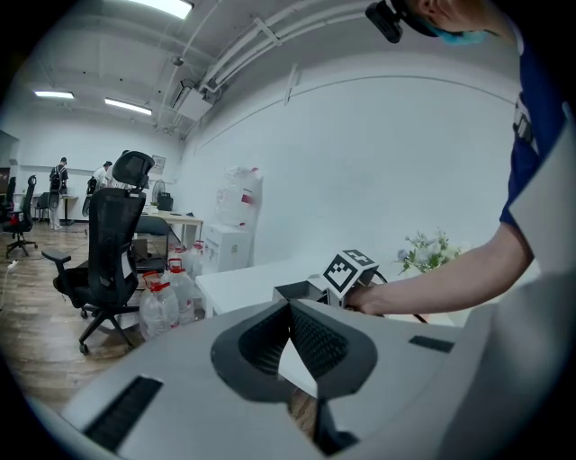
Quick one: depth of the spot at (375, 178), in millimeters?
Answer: 611
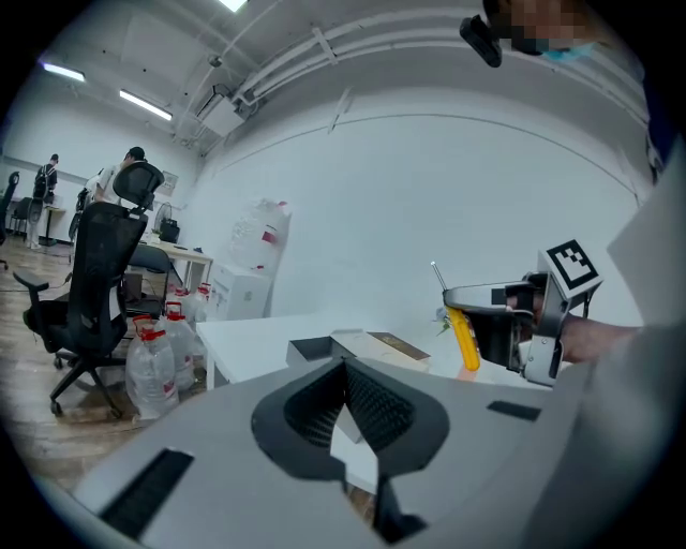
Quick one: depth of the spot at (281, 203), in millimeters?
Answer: 1018
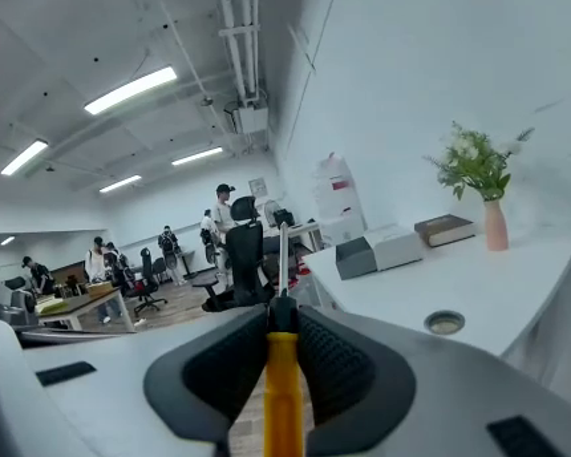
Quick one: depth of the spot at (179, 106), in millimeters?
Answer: 3146
